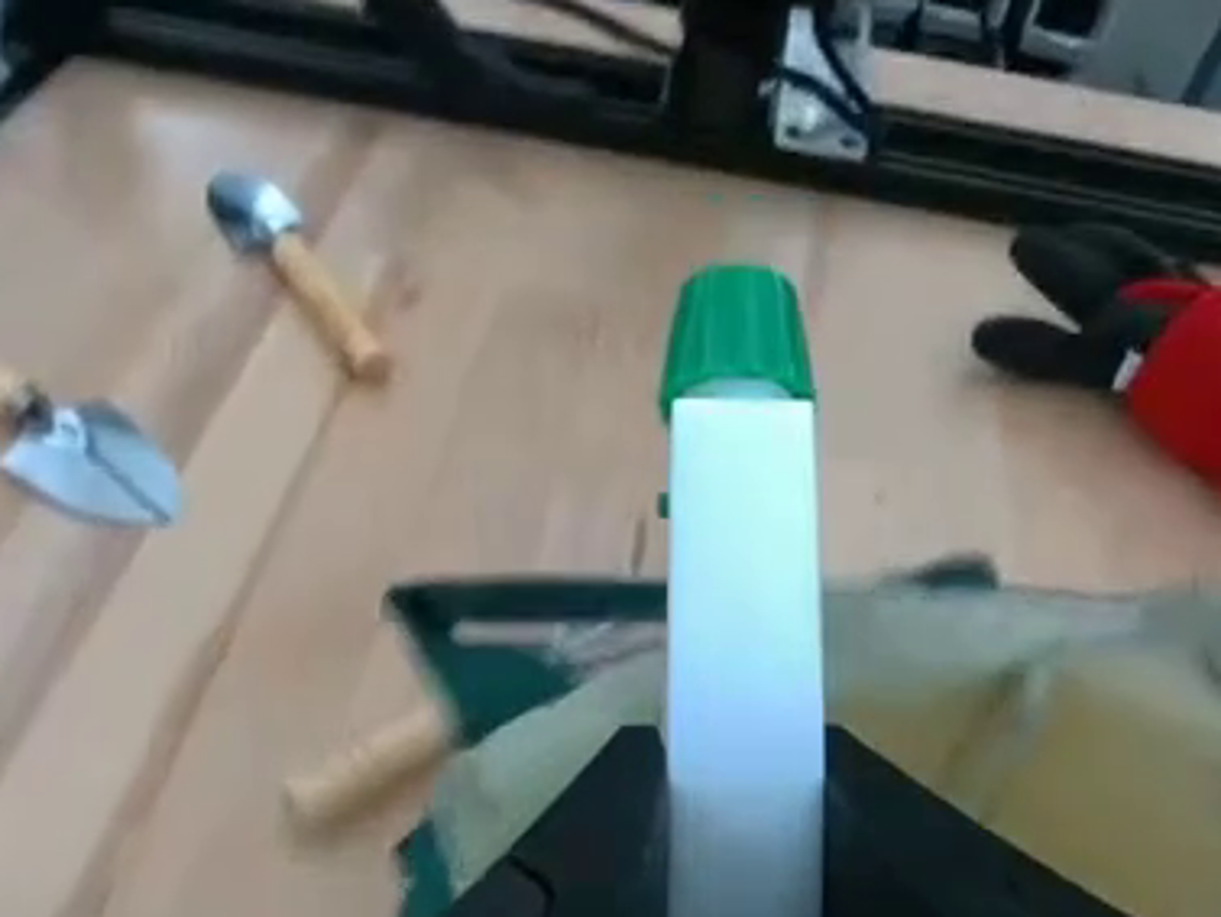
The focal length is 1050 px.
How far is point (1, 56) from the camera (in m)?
0.561
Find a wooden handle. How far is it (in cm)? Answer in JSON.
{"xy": [367, 361], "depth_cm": 44.2}
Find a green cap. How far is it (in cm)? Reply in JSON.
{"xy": [733, 341], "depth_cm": 11.3}
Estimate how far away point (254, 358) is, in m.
0.451
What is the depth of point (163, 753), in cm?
33.3
